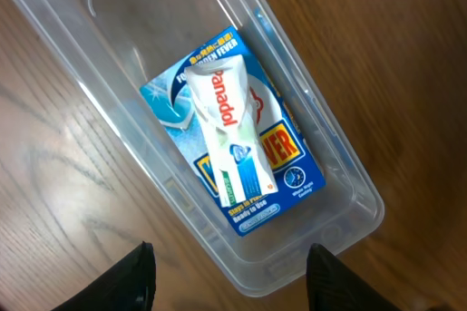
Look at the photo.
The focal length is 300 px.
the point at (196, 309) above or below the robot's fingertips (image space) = below
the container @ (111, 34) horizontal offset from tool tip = 12 cm to the left
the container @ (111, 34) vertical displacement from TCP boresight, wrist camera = 6 cm up
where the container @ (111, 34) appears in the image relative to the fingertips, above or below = above
